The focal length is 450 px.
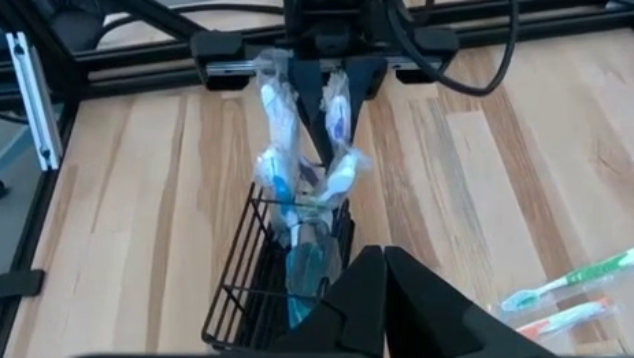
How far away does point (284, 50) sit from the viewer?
1.004 feet

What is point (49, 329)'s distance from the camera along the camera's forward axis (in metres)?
0.418

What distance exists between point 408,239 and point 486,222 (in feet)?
0.257

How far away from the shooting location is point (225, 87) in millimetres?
343

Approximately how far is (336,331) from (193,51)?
0.263 metres

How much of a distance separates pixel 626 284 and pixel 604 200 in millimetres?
87

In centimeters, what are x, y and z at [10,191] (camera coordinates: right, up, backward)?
(-106.8, -4.4, -160.0)

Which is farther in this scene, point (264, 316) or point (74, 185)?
point (74, 185)

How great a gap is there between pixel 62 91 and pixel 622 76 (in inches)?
27.02

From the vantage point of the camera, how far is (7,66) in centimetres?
61.1

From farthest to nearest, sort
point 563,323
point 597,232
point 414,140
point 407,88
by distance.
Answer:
point 407,88
point 414,140
point 597,232
point 563,323

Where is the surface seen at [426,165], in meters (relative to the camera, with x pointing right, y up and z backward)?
(0.118, 0.014, -0.471)

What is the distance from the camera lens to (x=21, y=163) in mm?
1666

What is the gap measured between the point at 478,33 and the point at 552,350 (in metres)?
0.385

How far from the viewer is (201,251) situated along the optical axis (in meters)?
0.446

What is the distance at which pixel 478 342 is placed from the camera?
60 mm

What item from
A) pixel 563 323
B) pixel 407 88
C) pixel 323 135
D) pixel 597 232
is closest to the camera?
pixel 323 135

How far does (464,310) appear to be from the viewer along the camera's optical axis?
70mm

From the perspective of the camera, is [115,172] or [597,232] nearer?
[597,232]

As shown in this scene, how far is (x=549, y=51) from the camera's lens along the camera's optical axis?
54.6 cm

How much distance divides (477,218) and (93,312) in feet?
1.230

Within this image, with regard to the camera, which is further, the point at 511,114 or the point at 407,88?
the point at 407,88

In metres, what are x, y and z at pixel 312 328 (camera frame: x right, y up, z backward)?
(-0.001, -0.022, -0.065)
